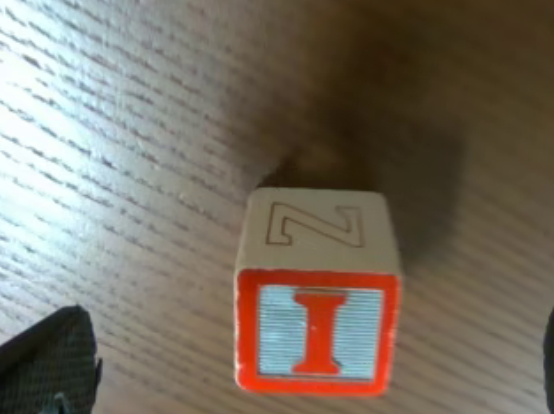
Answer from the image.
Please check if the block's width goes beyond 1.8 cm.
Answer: yes
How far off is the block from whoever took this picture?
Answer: The block sits about 10.7 cm away.
